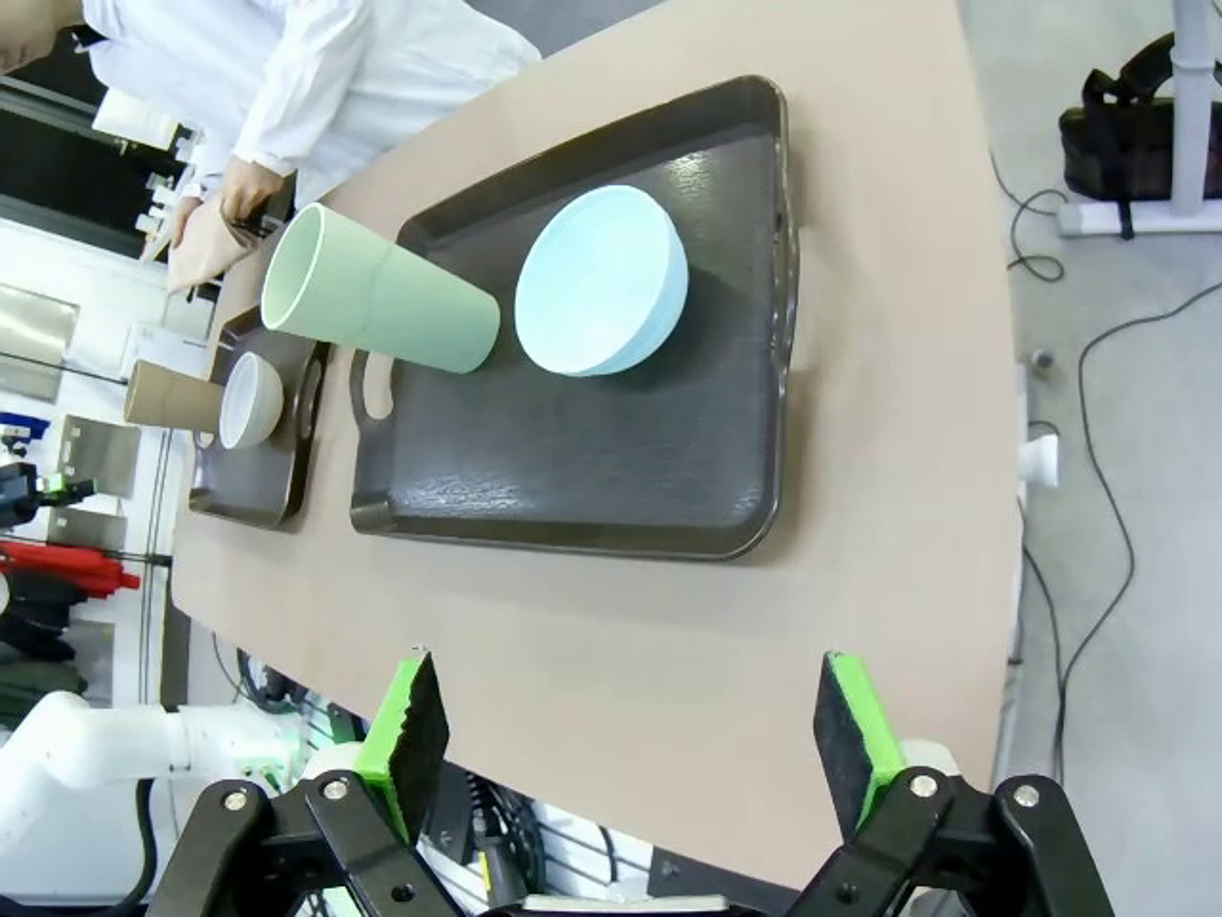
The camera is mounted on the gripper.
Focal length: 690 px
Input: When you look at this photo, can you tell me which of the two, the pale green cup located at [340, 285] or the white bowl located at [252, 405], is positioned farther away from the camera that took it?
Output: The white bowl is the more distant one.
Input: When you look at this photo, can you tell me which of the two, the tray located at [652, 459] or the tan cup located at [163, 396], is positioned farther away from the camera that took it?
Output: The tan cup is the more distant one.
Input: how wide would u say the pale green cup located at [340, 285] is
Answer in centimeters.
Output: roughly 7.2 centimeters
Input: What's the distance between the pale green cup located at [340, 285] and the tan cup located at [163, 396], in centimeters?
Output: The distance is about 56.1 centimeters.
